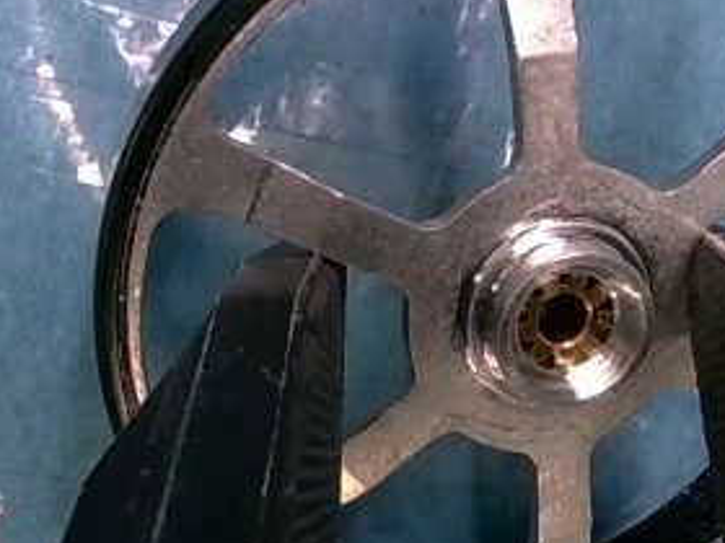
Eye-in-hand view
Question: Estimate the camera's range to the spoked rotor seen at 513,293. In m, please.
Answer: 0.093 m.

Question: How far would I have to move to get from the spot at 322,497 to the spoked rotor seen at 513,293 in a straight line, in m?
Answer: 0.028 m.

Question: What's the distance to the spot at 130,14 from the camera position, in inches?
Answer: 4.5 in.

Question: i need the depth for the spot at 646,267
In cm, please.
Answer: 9.6 cm.

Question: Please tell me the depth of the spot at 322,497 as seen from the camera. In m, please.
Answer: 0.075 m.

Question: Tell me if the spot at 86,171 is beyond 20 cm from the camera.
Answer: No.

